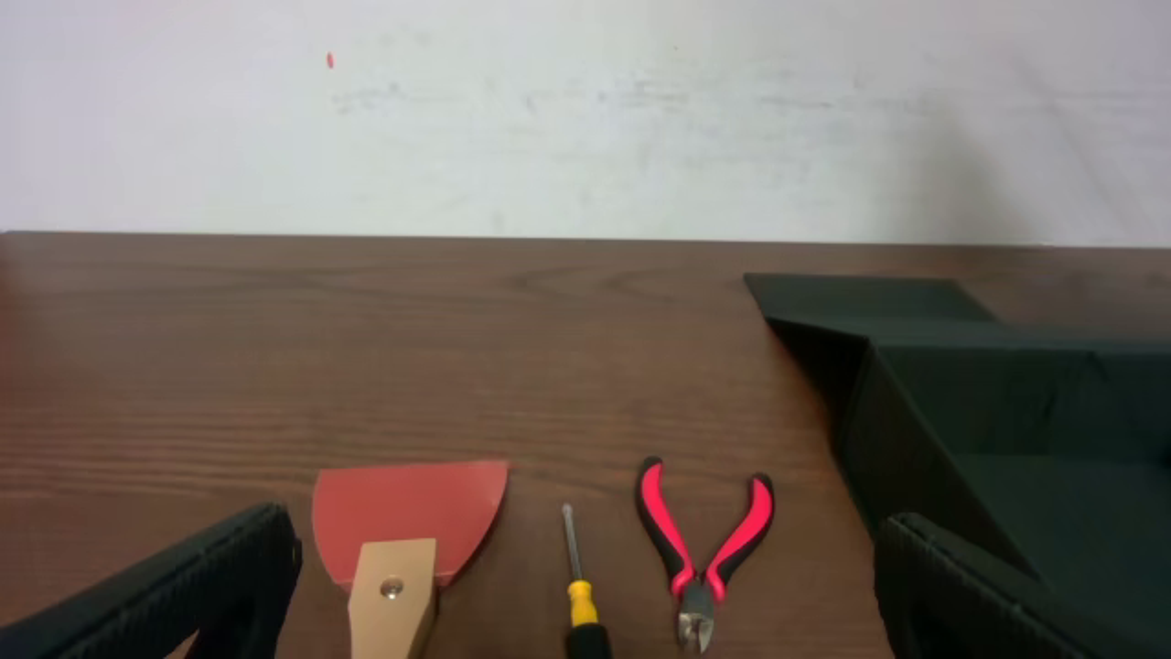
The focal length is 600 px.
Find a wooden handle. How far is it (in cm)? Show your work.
Position in the image: (392, 592)
Endpoints: (350, 598), (434, 598)
Size in the image = 434 - 350 = 84 px
Real size ~ 3.5 cm
Depth = focal length * real size / size in the image = 600 * 3.5 / 84 = 25.0 cm
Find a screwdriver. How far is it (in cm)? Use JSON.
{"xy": [588, 630], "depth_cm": 24.3}
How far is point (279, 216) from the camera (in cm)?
64.3
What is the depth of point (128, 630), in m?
0.063
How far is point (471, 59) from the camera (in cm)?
58.2
